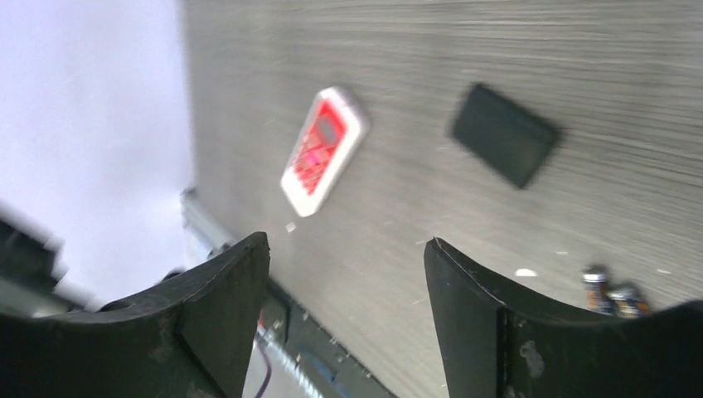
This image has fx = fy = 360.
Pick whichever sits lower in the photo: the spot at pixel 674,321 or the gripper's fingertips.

The spot at pixel 674,321 is lower in the photo.

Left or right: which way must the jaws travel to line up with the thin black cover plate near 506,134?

Aligning the TCP with the thin black cover plate near 506,134 requires a shift to the right.

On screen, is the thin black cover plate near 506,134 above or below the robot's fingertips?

In the image, the thin black cover plate near 506,134 is above the robot's fingertips.

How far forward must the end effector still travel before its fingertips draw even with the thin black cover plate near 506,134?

The along-axis distance from the fingertips to the thin black cover plate near 506,134 works out to 7.7 centimetres.

